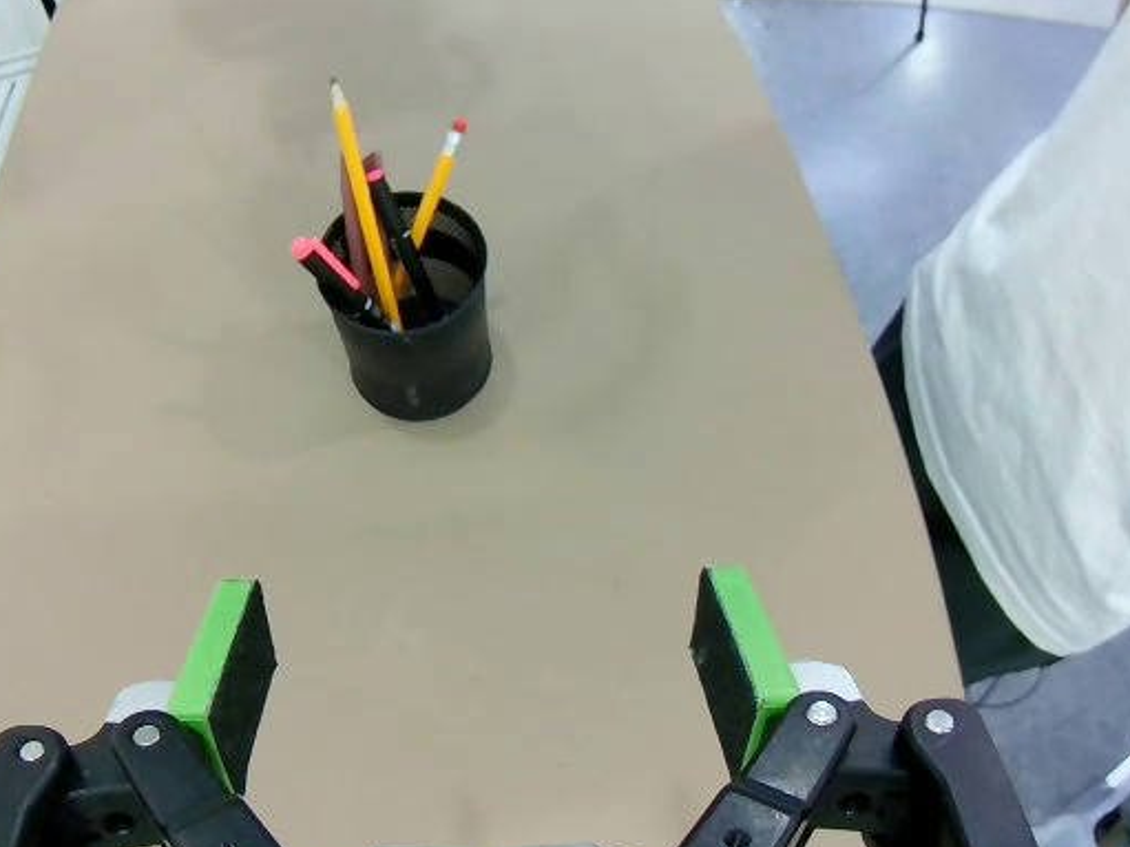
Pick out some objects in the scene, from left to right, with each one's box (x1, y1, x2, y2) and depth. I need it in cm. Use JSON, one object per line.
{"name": "black marker", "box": [292, 237, 389, 330], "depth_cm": 36.3}
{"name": "black mesh pencil cup", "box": [321, 192, 491, 420], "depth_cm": 39.6}
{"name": "black marker", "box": [367, 155, 444, 321], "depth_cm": 37.0}
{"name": "yellow pencil", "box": [394, 119, 467, 292], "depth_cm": 37.6}

